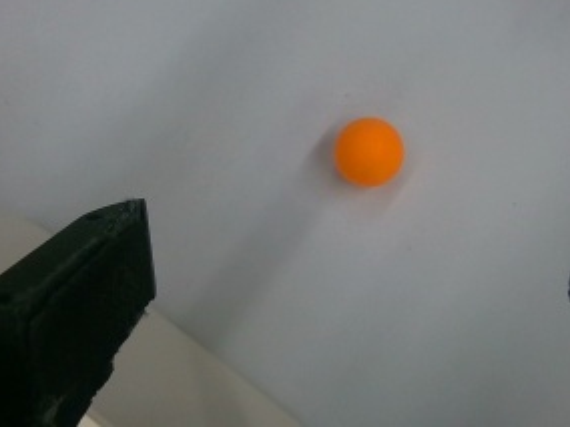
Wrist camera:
Prompt: Planning a pinch grasp on the ball at (370, 151): how wide is it (inches)? Answer in JSON.
Response: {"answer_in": 1.6}

Prompt: What's the distance to the ball at (370, 151) from the camera position (inches)? Answer in JSON.
Response: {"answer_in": 9.5}

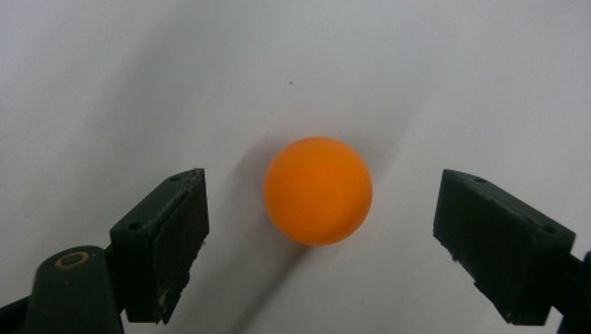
Prompt: Planning a pinch grasp on the orange ball at (318, 189): how wide is it (inches)? Answer in JSON.
Response: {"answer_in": 1.6}

Prompt: What's the distance to the orange ball at (318, 189) from the camera position (inches)? Answer in JSON.
Response: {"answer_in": 4.0}

